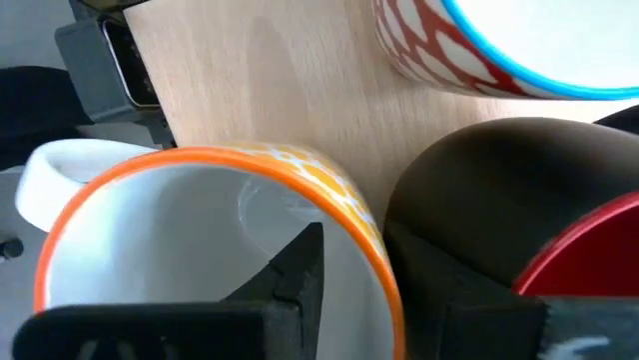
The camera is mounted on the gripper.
The straight-line distance between the gripper tips and the mug located at (495, 48) is 0.068 m.
